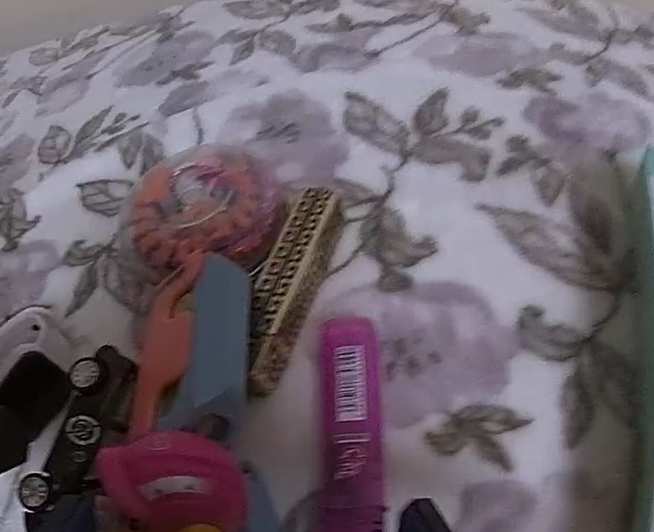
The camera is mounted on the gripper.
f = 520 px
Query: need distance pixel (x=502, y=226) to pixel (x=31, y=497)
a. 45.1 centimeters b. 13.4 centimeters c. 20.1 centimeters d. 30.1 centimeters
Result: c.
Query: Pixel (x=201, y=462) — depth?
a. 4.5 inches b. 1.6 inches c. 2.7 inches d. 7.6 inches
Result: a.
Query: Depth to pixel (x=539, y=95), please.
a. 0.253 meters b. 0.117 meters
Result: a.
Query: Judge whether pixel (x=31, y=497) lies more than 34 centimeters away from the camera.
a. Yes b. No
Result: b.
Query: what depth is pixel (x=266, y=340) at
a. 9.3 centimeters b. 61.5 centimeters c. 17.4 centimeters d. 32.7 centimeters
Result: c.
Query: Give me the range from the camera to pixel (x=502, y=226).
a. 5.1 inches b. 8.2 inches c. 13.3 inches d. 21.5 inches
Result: b.
